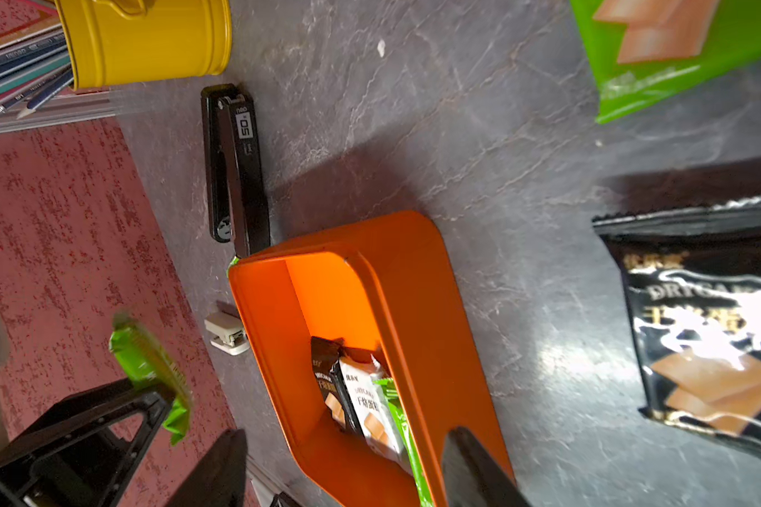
Is the green packet near x=141, y=354 left or right of the robot hand? -> Left, I think.
What's the along-axis gap between the gripper tips and the green packet near x=141, y=354? Measure in centimetres. -> 10.5 cm in the pointing direction.
I want to know the distance between the gripper fingertips and the black packet near x=326, y=349. Measure in centimetres. -> 23.9 cm from the fingertips.
